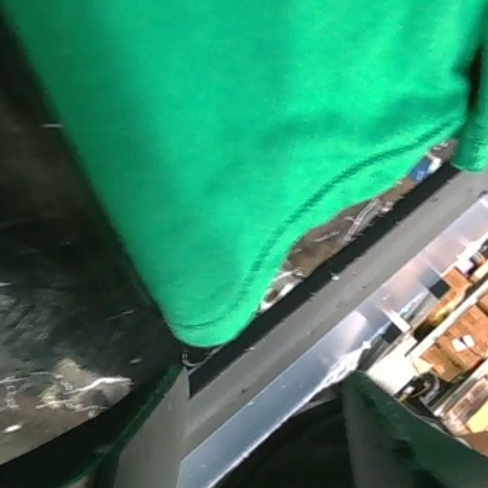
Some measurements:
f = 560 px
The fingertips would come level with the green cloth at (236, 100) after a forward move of 0.9 cm.
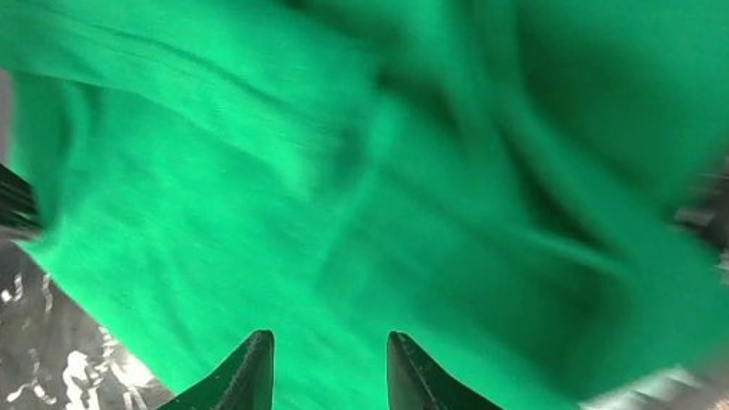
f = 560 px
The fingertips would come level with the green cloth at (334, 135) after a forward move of 4.9 cm.
